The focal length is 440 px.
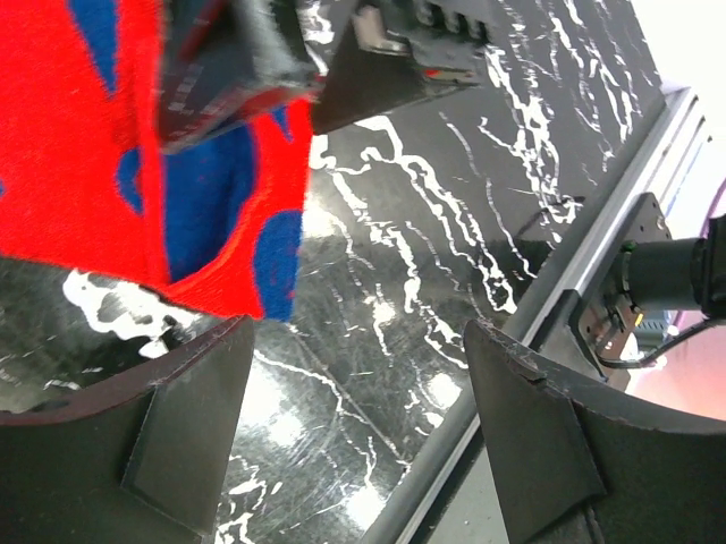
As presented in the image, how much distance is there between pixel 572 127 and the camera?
1.285ft

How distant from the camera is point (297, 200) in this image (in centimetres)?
22.3

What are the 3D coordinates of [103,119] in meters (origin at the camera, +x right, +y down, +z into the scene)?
(-0.108, -0.065, 0.181)

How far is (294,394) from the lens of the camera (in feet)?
0.753

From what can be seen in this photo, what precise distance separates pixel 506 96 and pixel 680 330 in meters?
0.329

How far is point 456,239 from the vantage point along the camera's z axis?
302 mm

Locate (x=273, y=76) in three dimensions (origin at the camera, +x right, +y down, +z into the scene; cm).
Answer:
(-2.1, -4.6, 10.1)

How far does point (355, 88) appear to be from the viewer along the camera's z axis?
8.22 inches

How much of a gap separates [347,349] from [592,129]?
0.328m

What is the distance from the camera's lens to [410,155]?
283mm

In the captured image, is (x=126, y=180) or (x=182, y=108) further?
(x=126, y=180)

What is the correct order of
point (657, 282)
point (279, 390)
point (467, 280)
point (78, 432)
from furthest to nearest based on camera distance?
point (657, 282)
point (467, 280)
point (279, 390)
point (78, 432)

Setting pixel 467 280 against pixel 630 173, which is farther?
pixel 630 173

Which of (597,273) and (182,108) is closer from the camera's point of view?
(182,108)

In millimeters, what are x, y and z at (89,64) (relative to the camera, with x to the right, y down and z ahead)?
(-113, -87, 180)

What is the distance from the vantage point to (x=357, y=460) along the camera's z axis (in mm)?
248

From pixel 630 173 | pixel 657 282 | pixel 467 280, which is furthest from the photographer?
pixel 630 173

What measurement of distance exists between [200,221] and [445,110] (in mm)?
189

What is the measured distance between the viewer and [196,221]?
0.645 ft

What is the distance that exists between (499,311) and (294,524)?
195 millimetres

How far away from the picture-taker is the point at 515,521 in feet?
0.348

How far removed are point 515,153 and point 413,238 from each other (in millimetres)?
129

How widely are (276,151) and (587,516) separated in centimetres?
19.0
